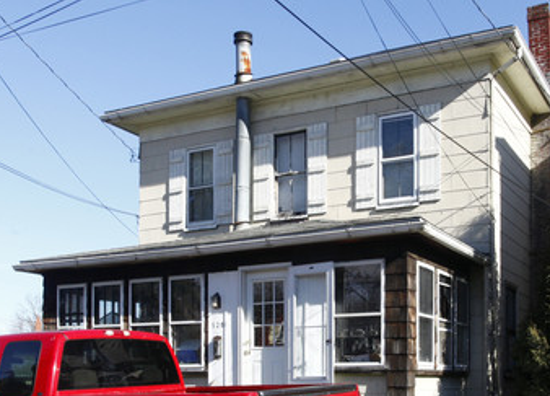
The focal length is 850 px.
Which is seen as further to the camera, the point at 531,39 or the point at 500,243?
the point at 531,39

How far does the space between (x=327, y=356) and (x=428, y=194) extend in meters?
3.69

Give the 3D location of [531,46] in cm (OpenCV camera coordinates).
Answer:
(569, -335, 1893)

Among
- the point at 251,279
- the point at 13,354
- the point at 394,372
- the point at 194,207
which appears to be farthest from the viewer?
the point at 194,207

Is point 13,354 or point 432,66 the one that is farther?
point 432,66

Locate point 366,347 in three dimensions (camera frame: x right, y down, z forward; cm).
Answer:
(136, 221, 1247)

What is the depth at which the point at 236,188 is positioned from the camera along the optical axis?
16731 mm

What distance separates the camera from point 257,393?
6.36 meters

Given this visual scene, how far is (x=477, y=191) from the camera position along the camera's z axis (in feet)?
46.9

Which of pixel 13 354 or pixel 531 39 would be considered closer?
pixel 13 354

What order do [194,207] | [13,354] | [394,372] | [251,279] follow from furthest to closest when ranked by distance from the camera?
[194,207] > [251,279] > [394,372] > [13,354]

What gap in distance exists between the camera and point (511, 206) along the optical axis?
51.1 ft

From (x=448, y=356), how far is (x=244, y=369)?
326cm

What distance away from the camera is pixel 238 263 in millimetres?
13782

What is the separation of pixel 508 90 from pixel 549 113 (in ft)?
7.48

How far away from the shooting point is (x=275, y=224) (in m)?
16.2

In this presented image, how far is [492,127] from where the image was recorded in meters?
14.4

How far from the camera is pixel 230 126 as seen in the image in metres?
17.5

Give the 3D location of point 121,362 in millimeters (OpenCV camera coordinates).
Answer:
(-1504, 1611, 8344)

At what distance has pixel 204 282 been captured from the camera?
14.2 metres

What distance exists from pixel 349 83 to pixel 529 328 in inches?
239

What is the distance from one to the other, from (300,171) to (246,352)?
4160 mm

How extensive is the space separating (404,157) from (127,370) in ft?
26.3
